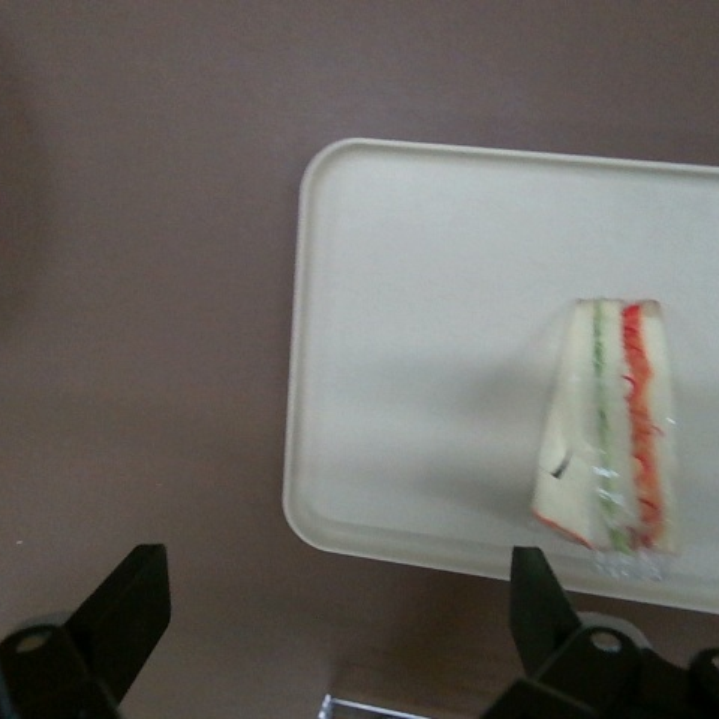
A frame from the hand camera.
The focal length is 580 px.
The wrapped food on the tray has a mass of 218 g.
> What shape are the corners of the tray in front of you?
The tray's corners are rounded.
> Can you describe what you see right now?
I see a wrapped sandwich with green and red fillings lying on an off-white tray on a brownish surface, with two black gripper fingers at the bottom of the view.
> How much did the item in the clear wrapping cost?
I can't tell its price from what I see.
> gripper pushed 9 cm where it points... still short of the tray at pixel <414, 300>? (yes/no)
Yes.
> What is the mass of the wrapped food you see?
Its mass is 218 g.
